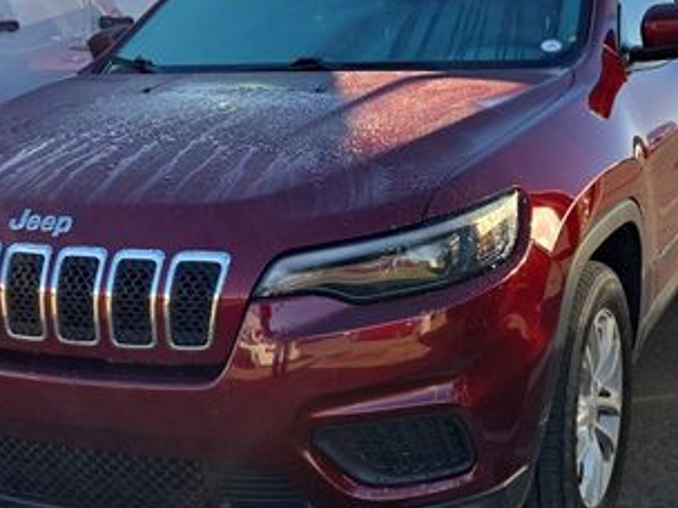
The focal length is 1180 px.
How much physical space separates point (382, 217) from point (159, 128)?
0.83 meters

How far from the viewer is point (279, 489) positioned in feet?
8.43

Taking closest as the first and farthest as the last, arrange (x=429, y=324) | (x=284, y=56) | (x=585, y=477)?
1. (x=429, y=324)
2. (x=585, y=477)
3. (x=284, y=56)

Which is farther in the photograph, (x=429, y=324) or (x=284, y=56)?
(x=284, y=56)

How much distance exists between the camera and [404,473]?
2.57 meters

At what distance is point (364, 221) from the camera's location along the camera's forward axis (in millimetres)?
2457

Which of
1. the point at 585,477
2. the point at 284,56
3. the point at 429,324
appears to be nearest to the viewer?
the point at 429,324

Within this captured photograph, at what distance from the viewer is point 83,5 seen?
583 cm

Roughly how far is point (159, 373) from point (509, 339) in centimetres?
75

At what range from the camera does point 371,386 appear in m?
2.47

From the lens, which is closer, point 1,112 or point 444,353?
point 444,353

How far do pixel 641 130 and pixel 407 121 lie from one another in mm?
900

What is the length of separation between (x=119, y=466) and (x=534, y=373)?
95cm

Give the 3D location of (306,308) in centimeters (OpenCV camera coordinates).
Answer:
(-7, 11, 244)

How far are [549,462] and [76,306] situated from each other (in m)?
1.18

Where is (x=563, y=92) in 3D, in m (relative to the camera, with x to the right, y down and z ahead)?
(0.58, -0.42, 3.11)

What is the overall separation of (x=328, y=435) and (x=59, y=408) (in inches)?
23.7

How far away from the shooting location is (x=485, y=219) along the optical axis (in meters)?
2.54

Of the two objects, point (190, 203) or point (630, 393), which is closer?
point (190, 203)

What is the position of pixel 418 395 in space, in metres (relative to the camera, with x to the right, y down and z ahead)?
(0.17, 0.30, 2.48)

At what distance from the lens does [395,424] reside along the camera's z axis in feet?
8.28

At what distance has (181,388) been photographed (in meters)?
2.47

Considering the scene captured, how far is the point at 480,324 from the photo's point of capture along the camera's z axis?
8.16 feet
